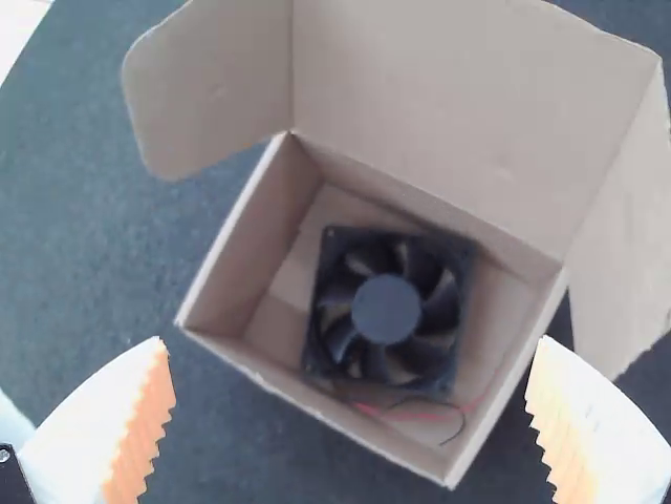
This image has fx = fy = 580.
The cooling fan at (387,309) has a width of 9 centimetres.
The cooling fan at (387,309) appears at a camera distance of 34 centimetres.
